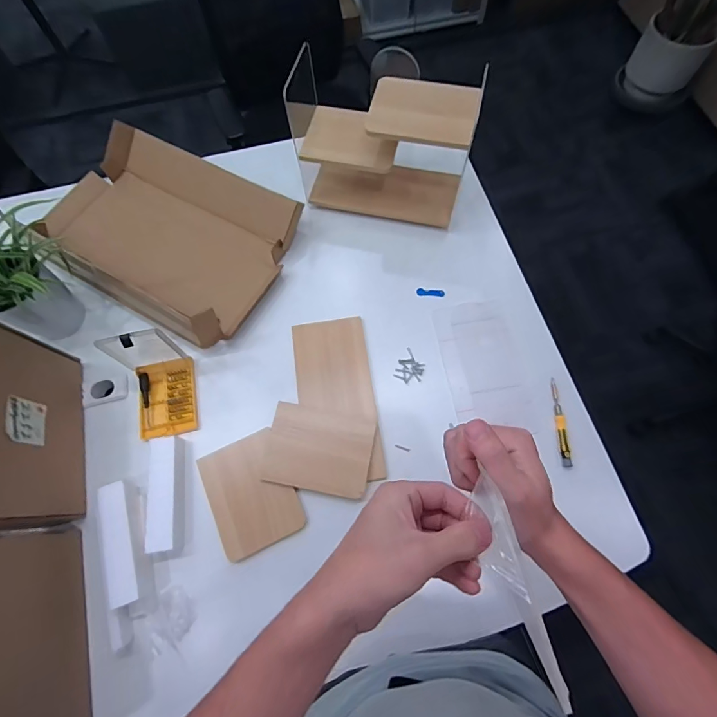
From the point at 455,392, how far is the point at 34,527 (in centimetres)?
78.0

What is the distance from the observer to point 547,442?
76.4cm

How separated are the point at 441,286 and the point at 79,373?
0.798 meters

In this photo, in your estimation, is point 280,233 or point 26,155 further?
point 26,155

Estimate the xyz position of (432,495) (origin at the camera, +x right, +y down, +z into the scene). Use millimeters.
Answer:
(58, 107, 313)

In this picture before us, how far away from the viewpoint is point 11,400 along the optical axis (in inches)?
26.12

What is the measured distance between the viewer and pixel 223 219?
3.176 feet

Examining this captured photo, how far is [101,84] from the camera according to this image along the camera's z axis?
2.071m

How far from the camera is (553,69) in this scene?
189.3 cm

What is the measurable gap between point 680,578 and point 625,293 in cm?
104.3

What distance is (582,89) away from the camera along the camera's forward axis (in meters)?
1.841

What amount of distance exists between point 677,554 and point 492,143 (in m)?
1.939

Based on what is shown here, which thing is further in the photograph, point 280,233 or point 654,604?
point 280,233

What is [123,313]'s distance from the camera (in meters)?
0.936

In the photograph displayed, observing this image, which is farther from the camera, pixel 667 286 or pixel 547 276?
pixel 547 276

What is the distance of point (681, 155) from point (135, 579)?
2.340m

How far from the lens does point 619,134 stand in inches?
70.86

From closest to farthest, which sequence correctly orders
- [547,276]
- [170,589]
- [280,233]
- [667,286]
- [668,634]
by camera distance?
[668,634], [170,589], [280,233], [667,286], [547,276]

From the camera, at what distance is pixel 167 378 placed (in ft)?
2.745

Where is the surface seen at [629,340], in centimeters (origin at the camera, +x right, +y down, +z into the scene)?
(104.3, -7.1, 154.4)

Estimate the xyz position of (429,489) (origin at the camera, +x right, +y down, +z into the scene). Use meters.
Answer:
(0.056, 0.102, 0.313)

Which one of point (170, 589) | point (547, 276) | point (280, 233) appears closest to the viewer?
point (170, 589)

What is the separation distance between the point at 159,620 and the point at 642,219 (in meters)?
2.161
